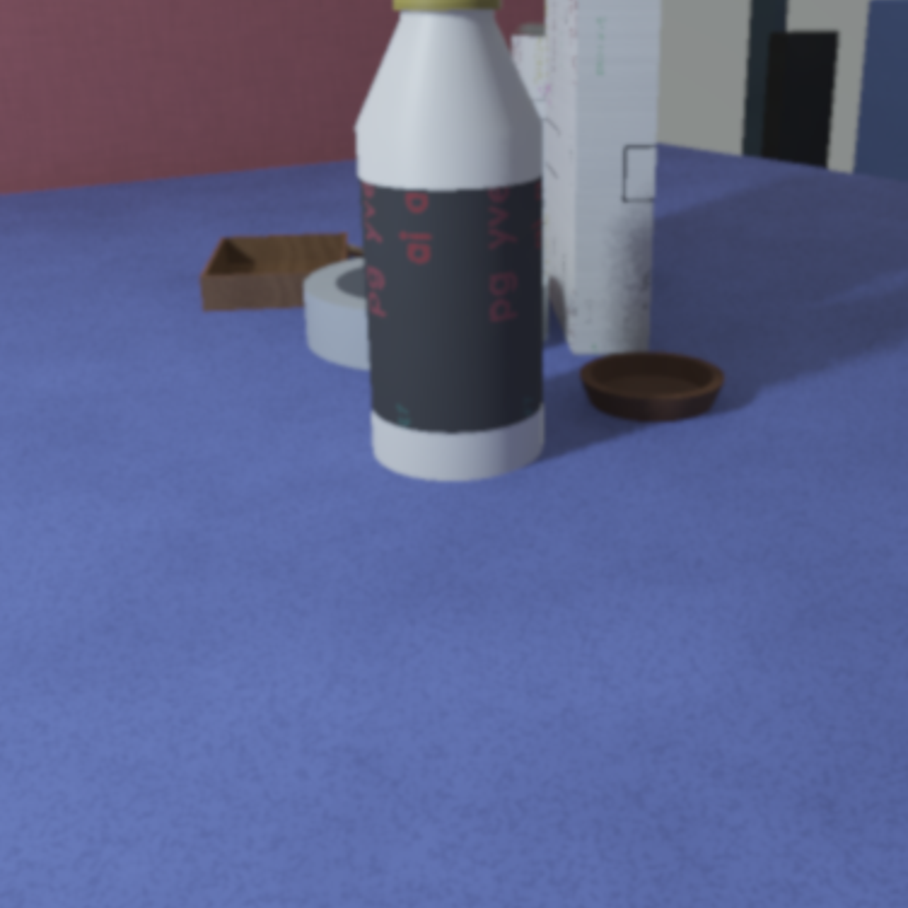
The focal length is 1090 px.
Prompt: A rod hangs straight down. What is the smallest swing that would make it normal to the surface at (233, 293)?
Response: around 90°

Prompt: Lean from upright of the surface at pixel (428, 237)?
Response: around 0°

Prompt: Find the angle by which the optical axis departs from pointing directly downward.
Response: around 66°

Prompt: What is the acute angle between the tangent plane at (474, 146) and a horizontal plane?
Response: around 89°

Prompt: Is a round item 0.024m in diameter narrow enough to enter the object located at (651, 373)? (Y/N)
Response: Y

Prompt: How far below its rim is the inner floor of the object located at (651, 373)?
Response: around 0.008m

